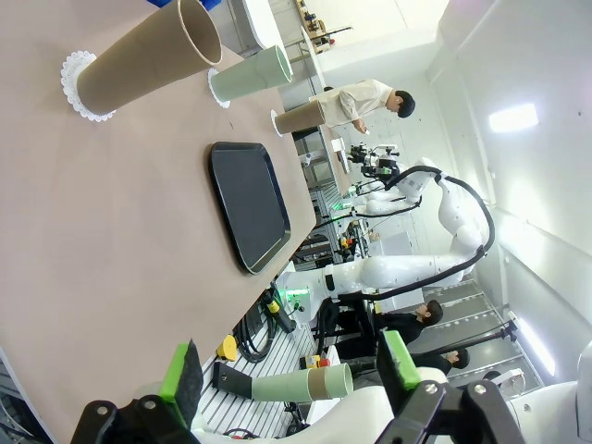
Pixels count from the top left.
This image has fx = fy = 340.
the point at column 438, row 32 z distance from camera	430 cm
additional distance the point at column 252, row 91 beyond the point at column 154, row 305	31 cm
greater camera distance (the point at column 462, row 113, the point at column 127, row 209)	The point at column 462, row 113
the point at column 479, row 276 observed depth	483 cm
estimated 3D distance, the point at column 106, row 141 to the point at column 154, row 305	20 cm
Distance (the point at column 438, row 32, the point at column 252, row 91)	519 cm
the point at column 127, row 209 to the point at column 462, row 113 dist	528 cm
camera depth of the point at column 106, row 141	34 cm
